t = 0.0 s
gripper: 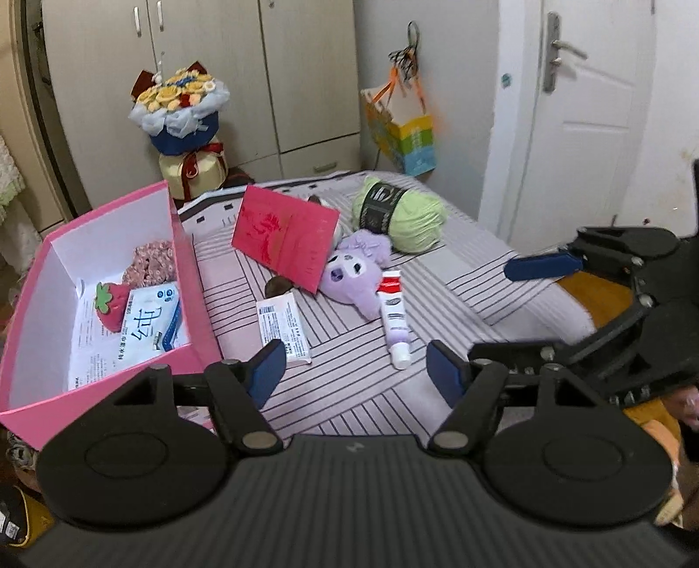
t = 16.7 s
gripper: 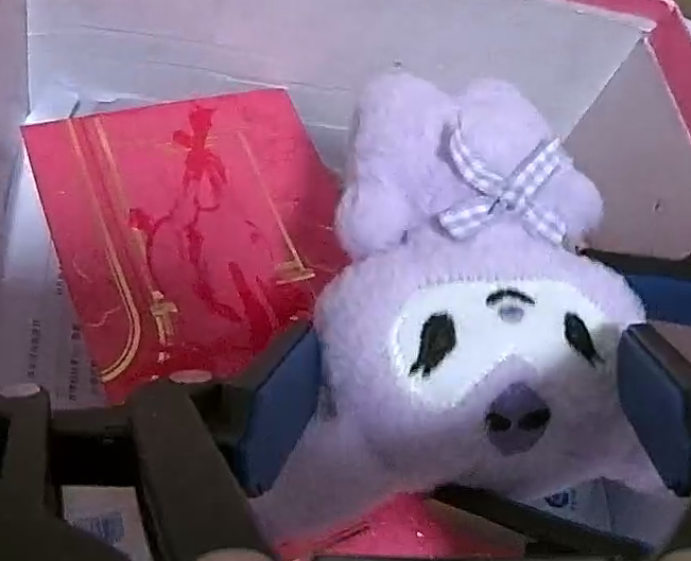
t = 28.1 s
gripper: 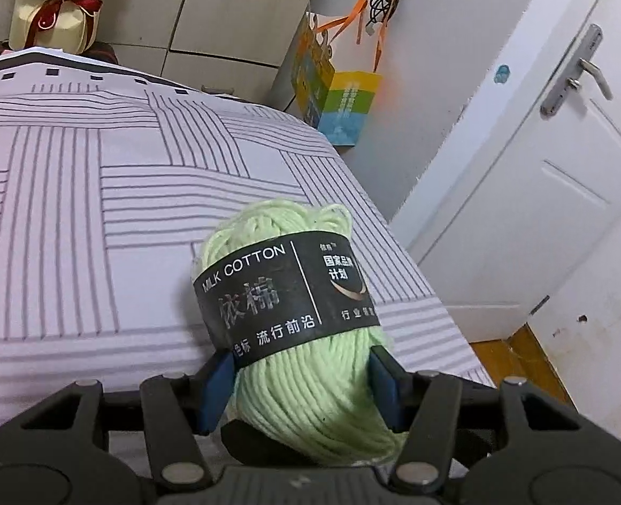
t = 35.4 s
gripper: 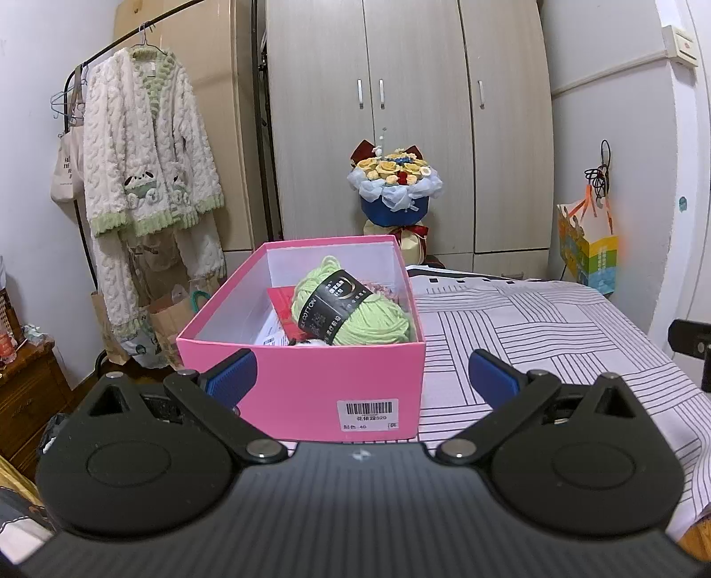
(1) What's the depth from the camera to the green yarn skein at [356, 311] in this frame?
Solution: approx. 303 millimeters
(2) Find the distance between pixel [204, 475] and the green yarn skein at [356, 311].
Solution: approx. 256 millimeters
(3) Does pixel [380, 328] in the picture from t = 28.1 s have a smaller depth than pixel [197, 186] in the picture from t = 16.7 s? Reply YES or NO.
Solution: YES
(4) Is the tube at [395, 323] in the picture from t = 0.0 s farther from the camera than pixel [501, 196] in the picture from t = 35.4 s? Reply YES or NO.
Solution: NO
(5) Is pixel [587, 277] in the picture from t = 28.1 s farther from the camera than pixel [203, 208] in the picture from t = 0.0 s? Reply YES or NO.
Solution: YES
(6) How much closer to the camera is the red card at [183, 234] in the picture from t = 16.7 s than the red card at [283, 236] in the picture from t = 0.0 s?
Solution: 148 millimeters
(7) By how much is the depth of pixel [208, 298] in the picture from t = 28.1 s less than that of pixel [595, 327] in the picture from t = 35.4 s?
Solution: 258 millimeters
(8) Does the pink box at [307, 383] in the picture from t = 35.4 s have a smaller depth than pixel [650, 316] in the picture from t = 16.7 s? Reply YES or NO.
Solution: NO
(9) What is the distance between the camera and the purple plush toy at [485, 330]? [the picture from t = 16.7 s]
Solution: approx. 152 millimeters
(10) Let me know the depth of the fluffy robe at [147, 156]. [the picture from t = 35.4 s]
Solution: approx. 815 millimeters
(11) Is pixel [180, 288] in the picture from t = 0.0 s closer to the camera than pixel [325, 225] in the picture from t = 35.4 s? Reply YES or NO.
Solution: YES
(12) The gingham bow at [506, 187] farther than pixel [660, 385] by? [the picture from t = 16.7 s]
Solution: approx. 44 millimeters
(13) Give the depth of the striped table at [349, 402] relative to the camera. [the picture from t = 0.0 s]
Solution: approx. 257 millimeters
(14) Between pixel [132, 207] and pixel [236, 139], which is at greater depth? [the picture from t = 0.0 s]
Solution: pixel [236, 139]
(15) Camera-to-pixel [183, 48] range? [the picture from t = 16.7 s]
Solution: approx. 230 millimeters
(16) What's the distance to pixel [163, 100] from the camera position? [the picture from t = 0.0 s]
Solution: approx. 593 millimeters
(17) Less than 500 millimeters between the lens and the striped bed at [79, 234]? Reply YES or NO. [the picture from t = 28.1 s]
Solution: YES
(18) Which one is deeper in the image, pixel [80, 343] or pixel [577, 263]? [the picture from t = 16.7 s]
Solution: pixel [80, 343]
